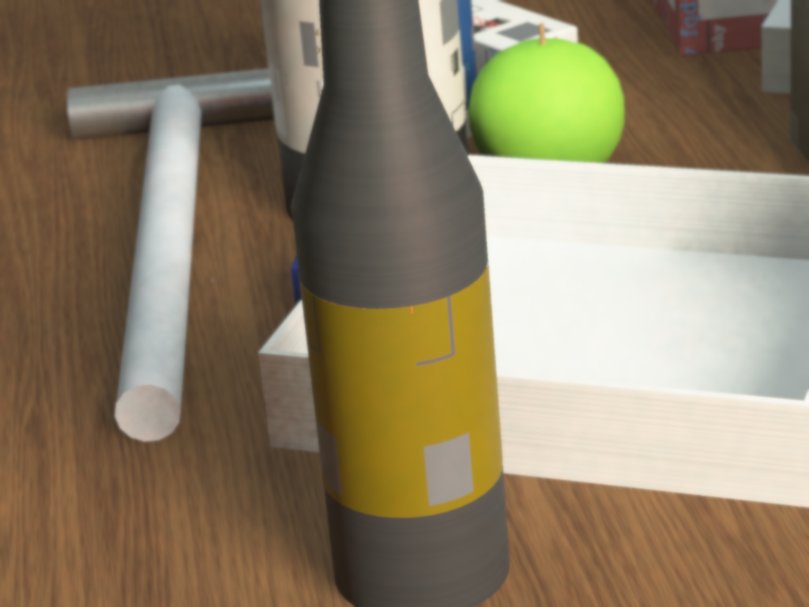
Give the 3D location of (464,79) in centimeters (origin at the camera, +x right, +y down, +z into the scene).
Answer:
(3.0, -11.1, 102.9)

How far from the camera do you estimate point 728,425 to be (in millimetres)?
717

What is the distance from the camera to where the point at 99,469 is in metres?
0.784

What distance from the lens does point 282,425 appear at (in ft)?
2.564

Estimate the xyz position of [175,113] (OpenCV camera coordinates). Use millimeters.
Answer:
(-114, -95, 1036)

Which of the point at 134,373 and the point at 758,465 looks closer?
the point at 758,465

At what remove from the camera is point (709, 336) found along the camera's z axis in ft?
2.727

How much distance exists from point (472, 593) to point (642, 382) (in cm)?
15.3

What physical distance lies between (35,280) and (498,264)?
20.9 centimetres

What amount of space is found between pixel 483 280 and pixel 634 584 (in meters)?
0.121

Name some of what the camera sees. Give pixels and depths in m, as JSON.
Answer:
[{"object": "hammer", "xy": [163, 220], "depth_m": 0.920}]

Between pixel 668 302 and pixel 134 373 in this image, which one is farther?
pixel 668 302

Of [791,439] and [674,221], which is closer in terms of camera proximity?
[791,439]

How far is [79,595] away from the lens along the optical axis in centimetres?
71.0

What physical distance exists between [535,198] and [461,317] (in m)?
0.282

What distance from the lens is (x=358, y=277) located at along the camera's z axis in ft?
2.054

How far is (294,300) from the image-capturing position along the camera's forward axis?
0.897m

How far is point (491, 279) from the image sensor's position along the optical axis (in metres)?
0.892
